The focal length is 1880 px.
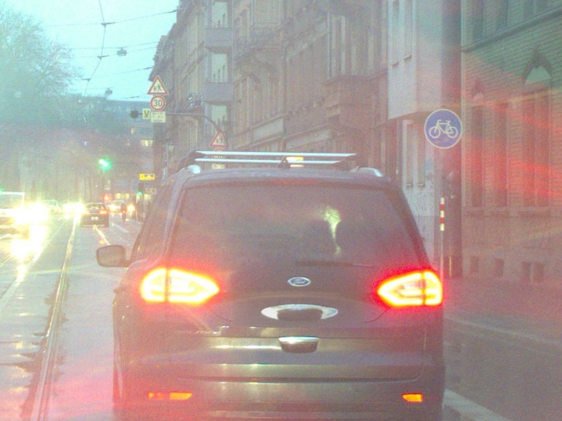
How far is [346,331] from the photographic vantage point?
31.6 ft

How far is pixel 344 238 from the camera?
9661 mm

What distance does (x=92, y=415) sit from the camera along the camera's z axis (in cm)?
955

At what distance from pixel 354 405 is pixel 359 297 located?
0.55m

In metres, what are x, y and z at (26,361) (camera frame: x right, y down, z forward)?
(-1.31, 0.77, 9.60)

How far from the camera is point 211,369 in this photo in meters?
9.65

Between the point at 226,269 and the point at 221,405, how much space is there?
2.28 ft

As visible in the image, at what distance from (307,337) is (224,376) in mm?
466

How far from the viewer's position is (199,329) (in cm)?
967

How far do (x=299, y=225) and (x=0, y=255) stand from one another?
1541mm

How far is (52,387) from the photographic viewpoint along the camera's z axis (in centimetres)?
951

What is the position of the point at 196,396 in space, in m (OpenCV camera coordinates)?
(-0.43, 0.94, 9.60)

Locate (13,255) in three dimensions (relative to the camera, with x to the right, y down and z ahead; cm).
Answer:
(-137, 23, 957)

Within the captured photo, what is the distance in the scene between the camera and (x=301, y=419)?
9590 mm

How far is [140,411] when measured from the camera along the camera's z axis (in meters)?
9.54

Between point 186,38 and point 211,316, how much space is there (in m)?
62.3

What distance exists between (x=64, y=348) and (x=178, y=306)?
2.06ft

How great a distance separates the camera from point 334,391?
9.65 m
